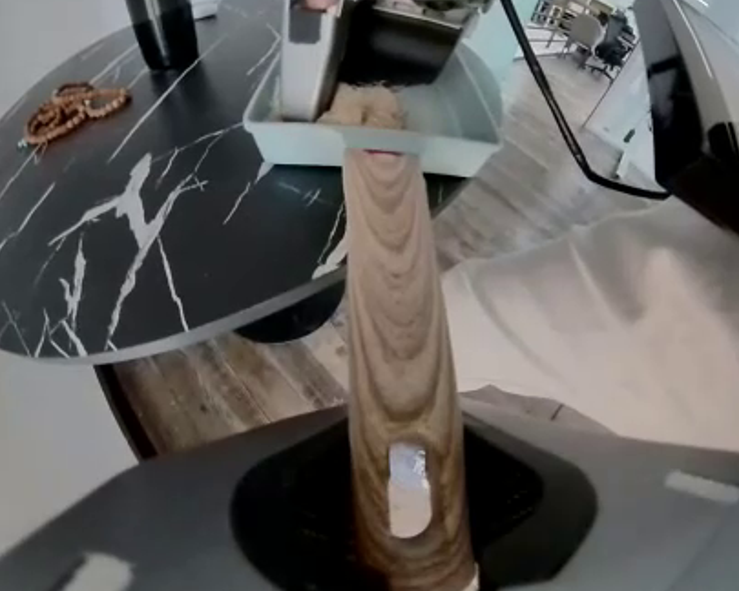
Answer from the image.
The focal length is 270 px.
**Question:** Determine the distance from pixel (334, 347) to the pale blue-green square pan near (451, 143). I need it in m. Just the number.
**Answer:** 0.755

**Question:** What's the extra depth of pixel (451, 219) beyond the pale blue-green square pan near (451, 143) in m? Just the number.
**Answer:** 0.943

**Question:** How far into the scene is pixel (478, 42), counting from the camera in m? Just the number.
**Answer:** 1.289

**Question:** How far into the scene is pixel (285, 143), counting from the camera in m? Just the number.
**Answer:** 0.150

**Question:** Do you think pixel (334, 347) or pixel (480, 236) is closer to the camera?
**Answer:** pixel (334, 347)

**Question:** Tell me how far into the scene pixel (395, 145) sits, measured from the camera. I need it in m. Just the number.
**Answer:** 0.140

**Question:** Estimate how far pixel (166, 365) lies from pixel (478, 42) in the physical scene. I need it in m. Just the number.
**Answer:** 2.361

